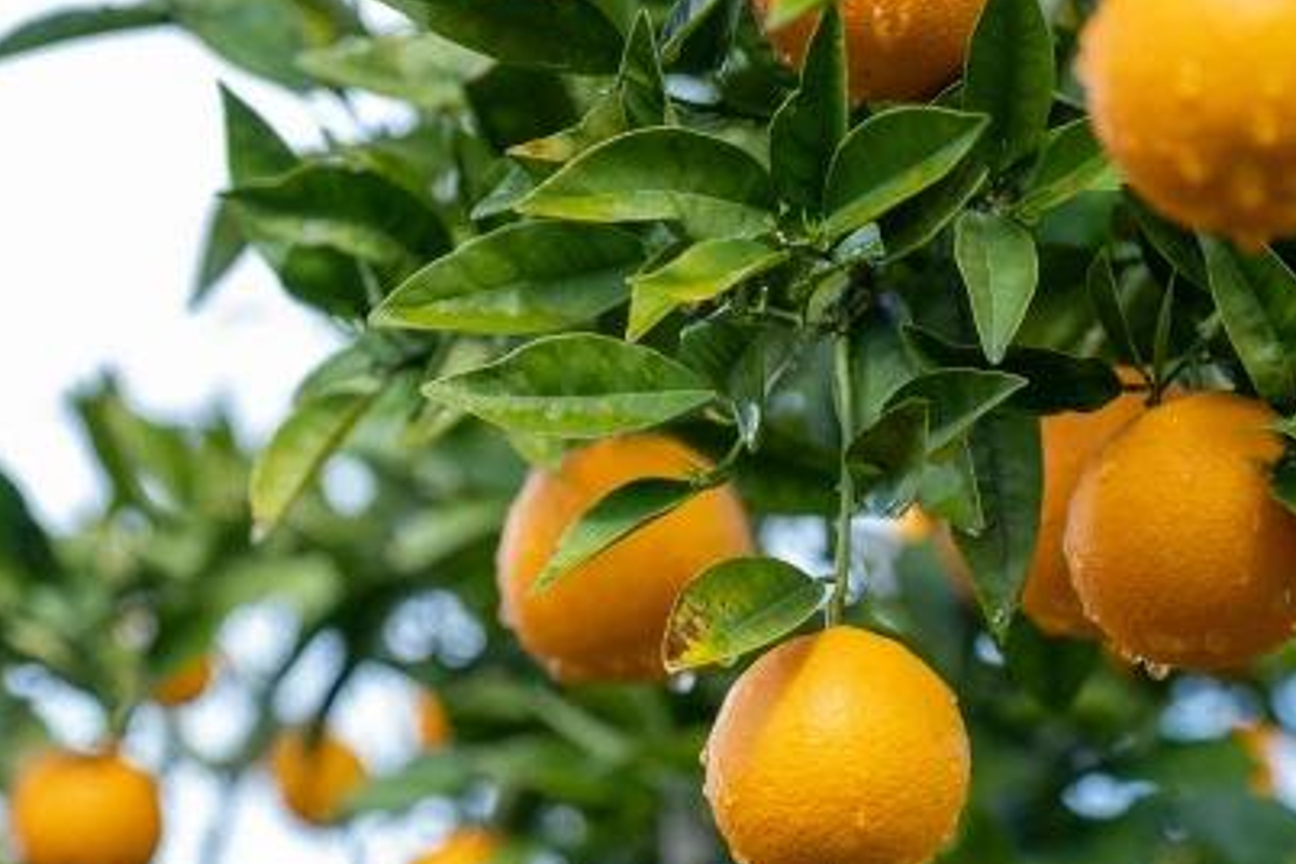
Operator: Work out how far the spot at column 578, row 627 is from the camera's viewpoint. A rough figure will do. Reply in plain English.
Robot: Its depth is about 1.10 metres.
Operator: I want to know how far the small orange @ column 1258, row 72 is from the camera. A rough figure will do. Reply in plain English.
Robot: The depth is 0.79 metres.
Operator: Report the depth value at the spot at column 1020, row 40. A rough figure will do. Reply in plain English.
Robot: Its depth is about 0.93 metres.
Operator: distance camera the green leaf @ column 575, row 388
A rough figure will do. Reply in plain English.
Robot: The depth is 0.95 metres.
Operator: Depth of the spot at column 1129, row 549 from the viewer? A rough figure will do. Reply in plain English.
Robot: That's 0.93 metres.
